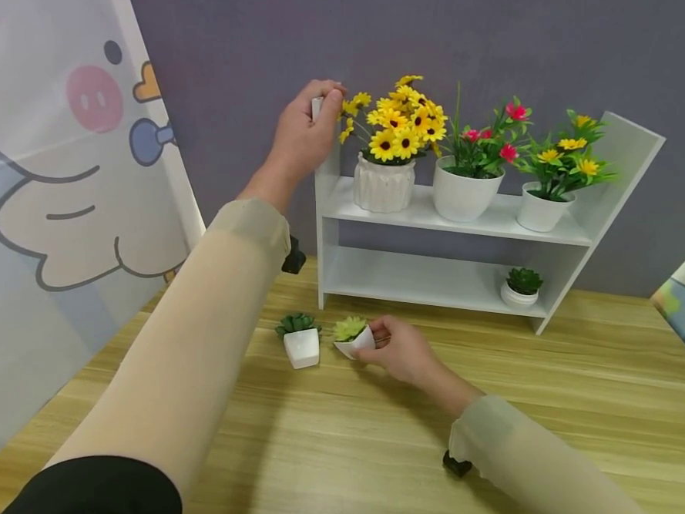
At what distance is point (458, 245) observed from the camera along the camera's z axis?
683 mm

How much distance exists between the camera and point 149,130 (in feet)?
1.902

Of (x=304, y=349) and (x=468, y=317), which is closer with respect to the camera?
(x=304, y=349)

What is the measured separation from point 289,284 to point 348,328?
24.2cm

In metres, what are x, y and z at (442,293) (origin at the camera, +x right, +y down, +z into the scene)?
(0.183, 0.074, 0.622)

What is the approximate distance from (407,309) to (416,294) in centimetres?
5.4

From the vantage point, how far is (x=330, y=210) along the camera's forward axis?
52.1cm

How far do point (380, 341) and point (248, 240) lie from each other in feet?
1.022

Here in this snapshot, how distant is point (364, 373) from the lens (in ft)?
1.782

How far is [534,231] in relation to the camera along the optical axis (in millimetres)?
496

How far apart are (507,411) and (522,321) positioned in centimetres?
32.6

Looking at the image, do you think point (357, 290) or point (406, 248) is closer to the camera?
point (357, 290)

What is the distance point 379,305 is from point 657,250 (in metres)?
1.550

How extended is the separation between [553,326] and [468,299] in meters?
0.180

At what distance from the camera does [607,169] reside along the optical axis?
41.7cm

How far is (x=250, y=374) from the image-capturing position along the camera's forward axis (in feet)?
1.766

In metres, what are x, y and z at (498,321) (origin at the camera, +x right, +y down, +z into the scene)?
(0.296, 0.137, 0.632)

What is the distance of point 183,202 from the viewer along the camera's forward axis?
0.699 meters

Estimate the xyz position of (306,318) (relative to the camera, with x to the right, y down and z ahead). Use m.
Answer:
(-0.055, 0.106, 0.552)

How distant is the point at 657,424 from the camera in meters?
0.459

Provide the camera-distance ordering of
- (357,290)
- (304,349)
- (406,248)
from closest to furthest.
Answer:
(304,349), (357,290), (406,248)

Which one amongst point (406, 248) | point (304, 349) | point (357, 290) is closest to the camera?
point (304, 349)
